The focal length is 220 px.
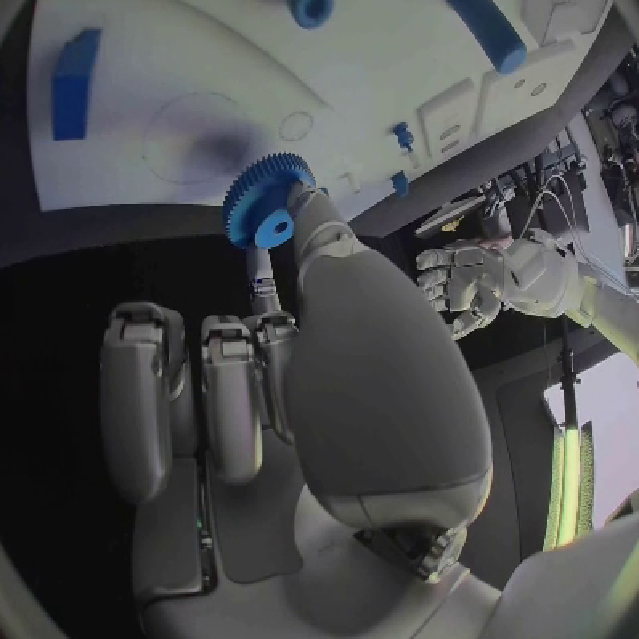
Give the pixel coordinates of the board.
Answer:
[177, 24]

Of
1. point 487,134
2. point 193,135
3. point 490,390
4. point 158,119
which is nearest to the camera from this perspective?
point 158,119

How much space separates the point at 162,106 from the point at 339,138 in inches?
5.11

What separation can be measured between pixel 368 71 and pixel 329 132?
0.06 metres

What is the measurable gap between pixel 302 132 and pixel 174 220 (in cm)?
12.7

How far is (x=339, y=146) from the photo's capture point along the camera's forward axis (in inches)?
6.27

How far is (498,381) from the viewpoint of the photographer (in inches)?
75.85

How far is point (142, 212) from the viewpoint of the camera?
0.13m

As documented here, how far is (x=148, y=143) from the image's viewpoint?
75 mm

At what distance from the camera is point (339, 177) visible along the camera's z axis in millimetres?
212

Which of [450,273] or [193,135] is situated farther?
[450,273]

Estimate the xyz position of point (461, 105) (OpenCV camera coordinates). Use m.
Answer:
(0.127, -0.147, 0.127)

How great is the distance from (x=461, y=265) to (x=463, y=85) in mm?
203

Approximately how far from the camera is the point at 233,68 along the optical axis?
0.212ft

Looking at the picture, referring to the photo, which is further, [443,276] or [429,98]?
[443,276]

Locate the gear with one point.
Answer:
(268, 198)

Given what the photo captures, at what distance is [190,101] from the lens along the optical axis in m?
0.07

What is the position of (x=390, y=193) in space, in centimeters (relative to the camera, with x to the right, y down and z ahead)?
(12.1, -16.8, 32.5)

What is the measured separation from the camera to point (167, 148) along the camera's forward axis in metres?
0.09
